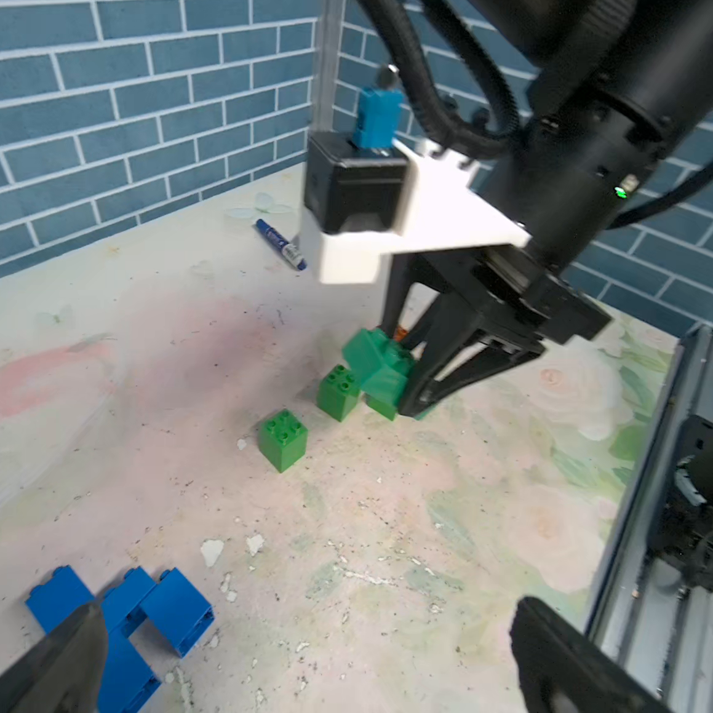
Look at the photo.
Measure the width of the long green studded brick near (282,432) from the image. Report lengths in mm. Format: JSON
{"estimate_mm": 45}
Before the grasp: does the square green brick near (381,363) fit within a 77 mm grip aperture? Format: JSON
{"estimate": true}
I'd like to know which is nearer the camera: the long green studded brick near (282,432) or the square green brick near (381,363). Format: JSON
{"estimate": "square green brick"}
